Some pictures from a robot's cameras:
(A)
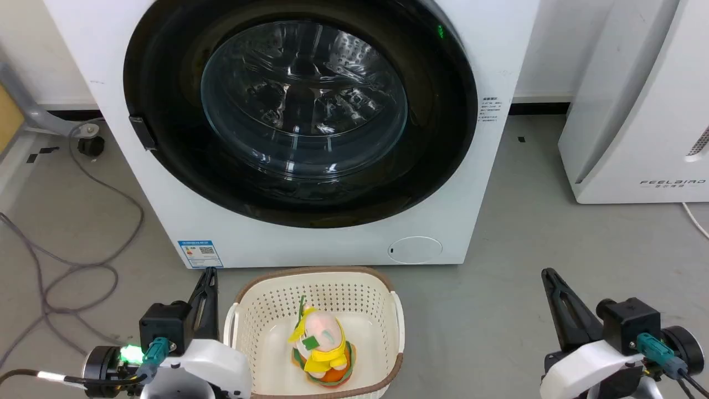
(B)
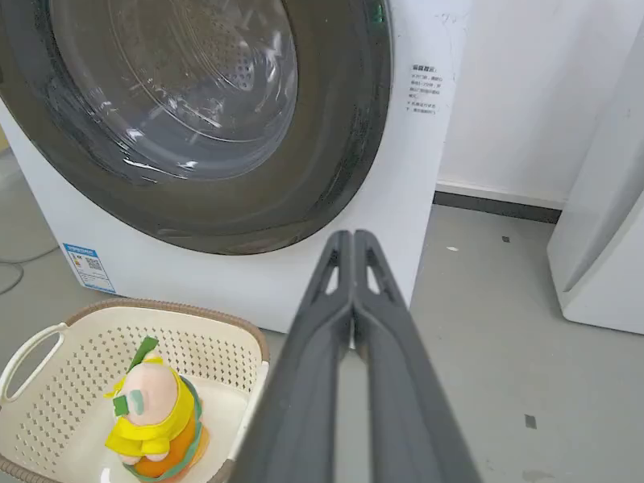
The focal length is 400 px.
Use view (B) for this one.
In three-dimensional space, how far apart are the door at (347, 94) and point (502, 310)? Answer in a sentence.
The distance is about 58.8 cm.
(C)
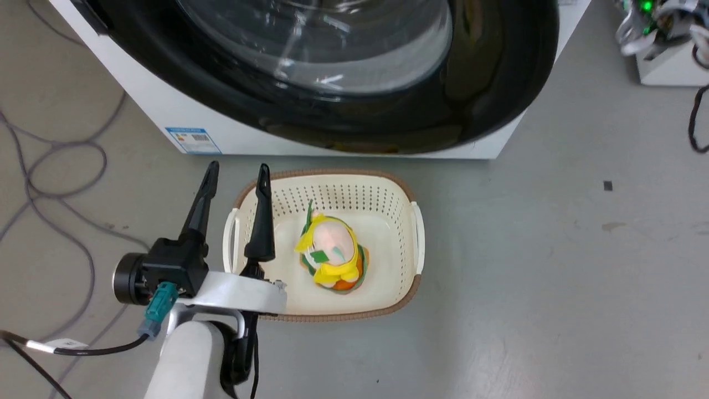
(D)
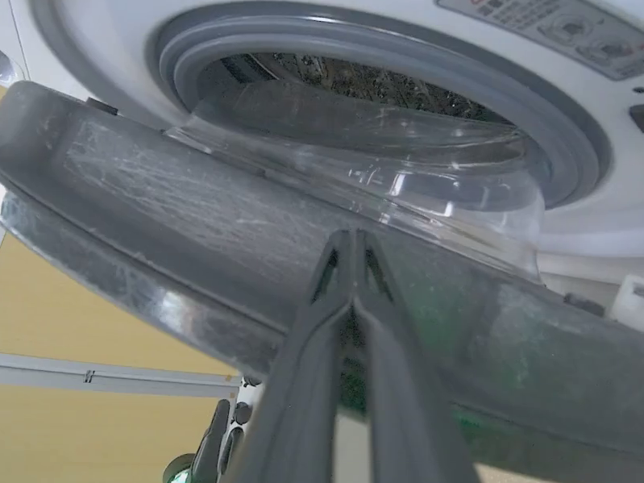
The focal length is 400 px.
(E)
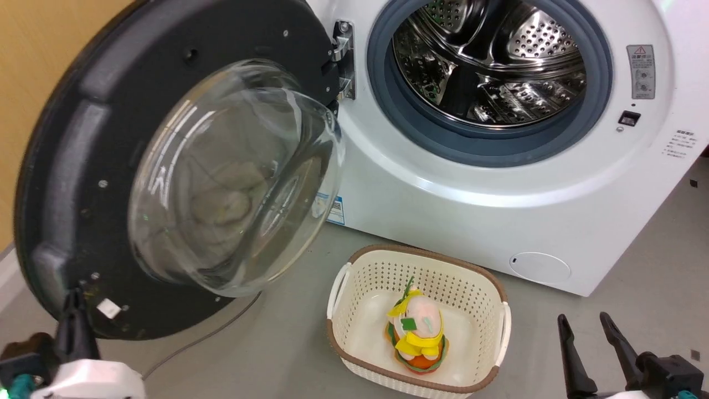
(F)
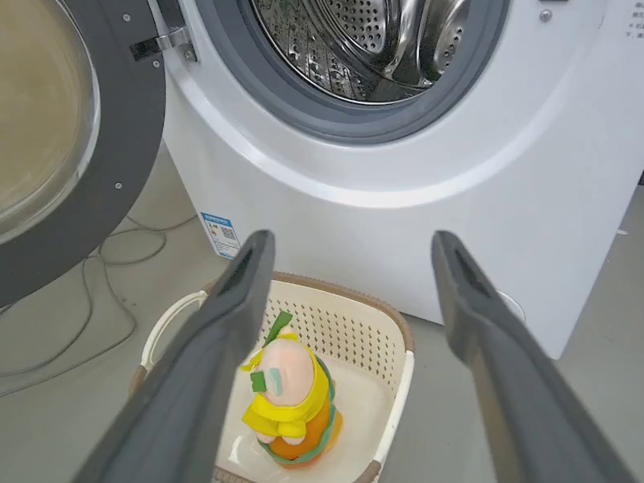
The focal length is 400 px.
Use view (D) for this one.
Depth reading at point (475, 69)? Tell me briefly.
Looks like 15.6 cm.
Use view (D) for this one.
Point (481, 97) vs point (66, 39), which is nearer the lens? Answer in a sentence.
Pretty sure it's point (481, 97).
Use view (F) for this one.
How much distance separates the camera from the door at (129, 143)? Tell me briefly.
Roughly 47.3 cm from the viewpoint.
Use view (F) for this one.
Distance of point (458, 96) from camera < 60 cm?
Yes
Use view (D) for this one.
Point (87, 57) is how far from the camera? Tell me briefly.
Depth: 29.0 cm.
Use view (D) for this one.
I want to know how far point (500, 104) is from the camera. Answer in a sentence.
It's 16.7 cm away.
